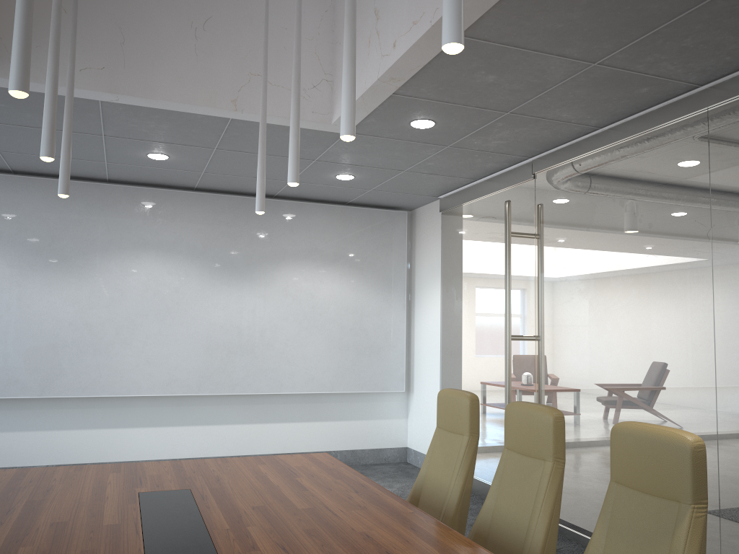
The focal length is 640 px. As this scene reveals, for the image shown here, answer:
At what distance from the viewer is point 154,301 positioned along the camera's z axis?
299 inches

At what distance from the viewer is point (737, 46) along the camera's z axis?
3.84 metres

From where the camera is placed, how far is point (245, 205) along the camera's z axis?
8.07 metres

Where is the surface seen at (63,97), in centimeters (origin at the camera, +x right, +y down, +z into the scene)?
(-234, -137, 490)

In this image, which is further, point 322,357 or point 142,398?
point 322,357

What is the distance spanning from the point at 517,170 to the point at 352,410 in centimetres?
394

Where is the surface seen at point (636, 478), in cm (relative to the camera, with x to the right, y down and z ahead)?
(106, 80, 255)

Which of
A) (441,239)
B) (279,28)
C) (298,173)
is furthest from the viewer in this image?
(441,239)

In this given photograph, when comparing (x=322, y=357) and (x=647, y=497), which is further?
(x=322, y=357)

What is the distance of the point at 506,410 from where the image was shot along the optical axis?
3.44m

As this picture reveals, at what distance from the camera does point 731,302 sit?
4.20 m

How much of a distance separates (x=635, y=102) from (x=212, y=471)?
394cm

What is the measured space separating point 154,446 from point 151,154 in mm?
3517

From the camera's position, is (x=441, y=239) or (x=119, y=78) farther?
(x=441, y=239)

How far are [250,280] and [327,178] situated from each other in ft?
5.58

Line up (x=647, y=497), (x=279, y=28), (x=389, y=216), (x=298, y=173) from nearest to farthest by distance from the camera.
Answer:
(x=647, y=497)
(x=298, y=173)
(x=279, y=28)
(x=389, y=216)

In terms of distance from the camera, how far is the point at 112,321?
7407 millimetres

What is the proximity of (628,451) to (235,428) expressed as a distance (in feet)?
20.3

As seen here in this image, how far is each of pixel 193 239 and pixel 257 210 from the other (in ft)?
10.9

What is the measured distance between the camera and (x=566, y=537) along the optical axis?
220 inches

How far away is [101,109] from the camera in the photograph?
513cm

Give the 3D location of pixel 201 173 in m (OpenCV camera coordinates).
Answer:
(-1.88, -1.16, 7.17)

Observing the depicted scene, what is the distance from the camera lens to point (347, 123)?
9.49 ft
